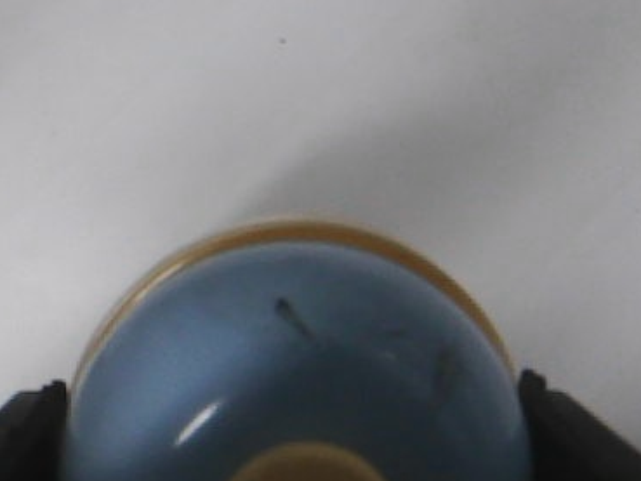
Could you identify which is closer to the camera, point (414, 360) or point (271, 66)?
point (414, 360)

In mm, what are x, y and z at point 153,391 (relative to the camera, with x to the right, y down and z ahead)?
(-18, 16, 90)

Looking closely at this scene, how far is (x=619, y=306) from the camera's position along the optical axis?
19.7 cm

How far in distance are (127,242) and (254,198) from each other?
0.031 metres

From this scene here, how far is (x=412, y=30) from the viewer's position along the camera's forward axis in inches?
7.85

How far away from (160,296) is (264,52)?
113 mm

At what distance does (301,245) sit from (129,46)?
0.384ft

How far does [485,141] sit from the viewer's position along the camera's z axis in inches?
7.81

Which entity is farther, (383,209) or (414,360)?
(383,209)

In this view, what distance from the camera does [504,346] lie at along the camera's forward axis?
7.39 inches

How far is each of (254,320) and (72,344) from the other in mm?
121

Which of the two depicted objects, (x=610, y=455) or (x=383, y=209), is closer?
(x=610, y=455)

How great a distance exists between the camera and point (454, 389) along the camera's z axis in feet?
0.302

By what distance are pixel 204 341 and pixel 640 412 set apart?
5.48 inches

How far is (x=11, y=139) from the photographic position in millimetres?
199

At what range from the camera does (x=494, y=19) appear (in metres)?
0.200

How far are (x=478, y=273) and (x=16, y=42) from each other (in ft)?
0.396

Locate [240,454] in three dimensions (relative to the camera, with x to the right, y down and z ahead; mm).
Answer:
(-8, 22, 87)

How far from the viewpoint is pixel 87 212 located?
0.650 ft

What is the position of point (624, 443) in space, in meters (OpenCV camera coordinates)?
(0.034, 0.023, 0.098)

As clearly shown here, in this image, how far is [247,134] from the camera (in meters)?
0.198
